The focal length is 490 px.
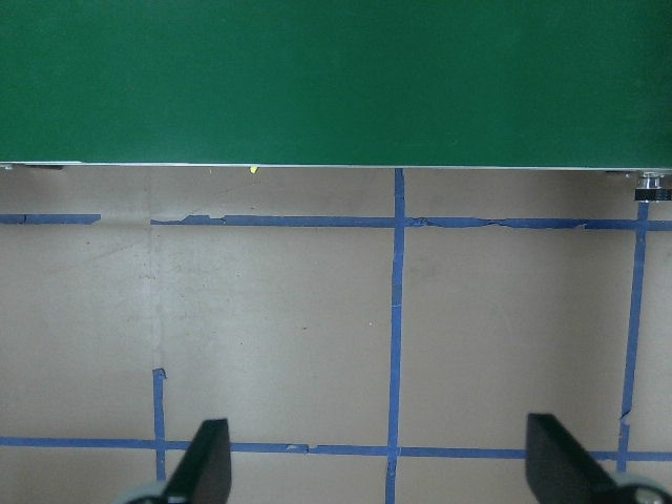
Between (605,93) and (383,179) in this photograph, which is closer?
(605,93)

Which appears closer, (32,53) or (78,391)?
(32,53)

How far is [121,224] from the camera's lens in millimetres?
494

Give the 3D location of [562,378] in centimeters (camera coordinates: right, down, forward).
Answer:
(22.8, 13.1, 49.9)

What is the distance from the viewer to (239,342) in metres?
0.504

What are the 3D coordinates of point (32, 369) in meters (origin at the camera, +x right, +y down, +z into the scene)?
(-0.327, 0.125, 0.513)

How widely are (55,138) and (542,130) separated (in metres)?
0.406

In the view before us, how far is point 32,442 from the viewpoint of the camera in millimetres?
522

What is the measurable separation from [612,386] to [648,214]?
0.179 metres

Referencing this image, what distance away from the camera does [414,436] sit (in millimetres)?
509

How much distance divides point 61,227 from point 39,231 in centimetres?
2.4

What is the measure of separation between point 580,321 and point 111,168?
498 millimetres

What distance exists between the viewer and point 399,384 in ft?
1.653

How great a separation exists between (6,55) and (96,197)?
0.145 m

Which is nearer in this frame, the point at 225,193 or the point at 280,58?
the point at 280,58

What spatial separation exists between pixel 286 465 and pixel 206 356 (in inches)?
5.69

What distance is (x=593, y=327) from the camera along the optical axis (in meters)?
0.493

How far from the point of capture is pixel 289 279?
0.495 m

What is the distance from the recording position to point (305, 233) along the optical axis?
1.606ft

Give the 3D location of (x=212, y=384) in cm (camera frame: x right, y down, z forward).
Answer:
(-13.4, 14.0, 50.9)

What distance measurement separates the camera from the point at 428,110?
398mm
